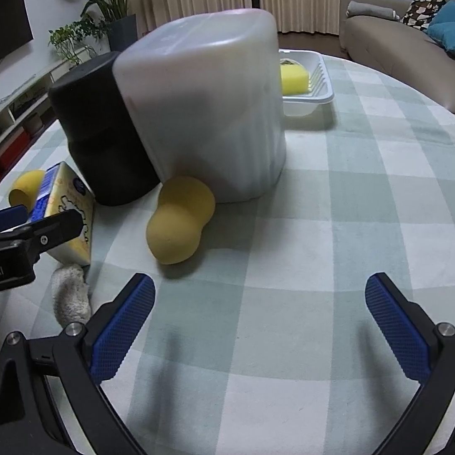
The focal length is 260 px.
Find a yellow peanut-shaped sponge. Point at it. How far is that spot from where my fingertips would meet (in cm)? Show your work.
Where the fingertips would meet: pixel (261, 272), depth ≈ 12.9 cm
Yellow peanut-shaped sponge: pixel (185, 207), depth ≈ 15.1 cm
Ahead = object depth − fingertip depth = 15.1 − 12.9 = 2.2 cm
Right of the fingertips ≈ -4.6 cm
Down from the fingertips ≈ -3.3 cm
Straight-line distance = √(ahead² + right² + down²) = √(2.2² + (-4.6)² + (-3.3)²) = 6.1 cm
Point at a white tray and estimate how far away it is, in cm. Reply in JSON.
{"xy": [296, 105], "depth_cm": 24.0}
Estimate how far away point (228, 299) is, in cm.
14.2
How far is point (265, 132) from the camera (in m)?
0.153
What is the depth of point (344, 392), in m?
0.100
